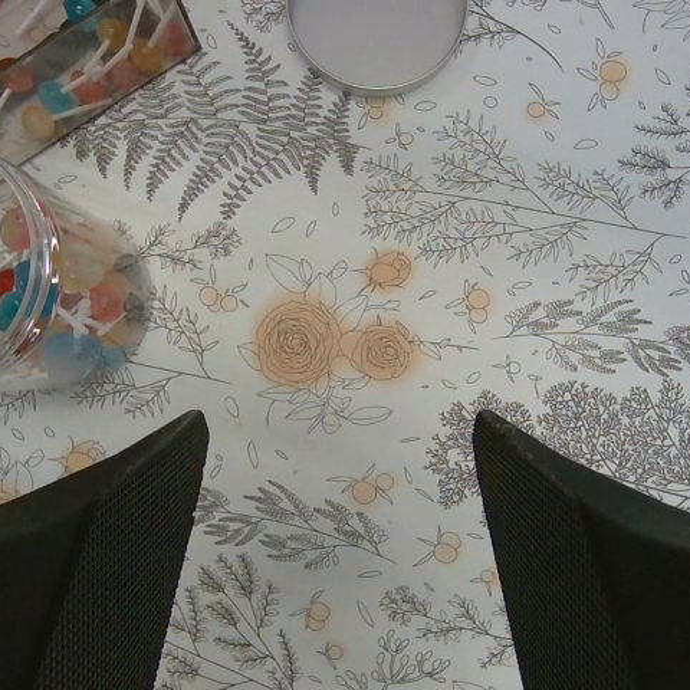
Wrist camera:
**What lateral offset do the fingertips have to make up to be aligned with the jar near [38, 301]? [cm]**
Close to 10 cm to the left.

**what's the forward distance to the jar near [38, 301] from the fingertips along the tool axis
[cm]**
5 cm in the pointing direction.

